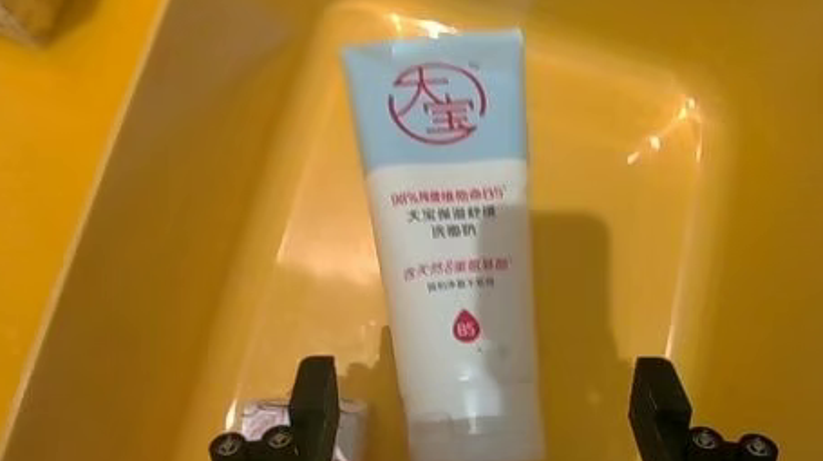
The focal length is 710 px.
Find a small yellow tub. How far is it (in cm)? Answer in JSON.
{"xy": [738, 31], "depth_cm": 26.6}
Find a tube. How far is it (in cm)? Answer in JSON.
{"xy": [436, 103], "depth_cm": 21.8}
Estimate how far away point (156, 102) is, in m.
0.187
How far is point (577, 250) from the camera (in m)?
0.295
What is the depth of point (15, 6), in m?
0.261
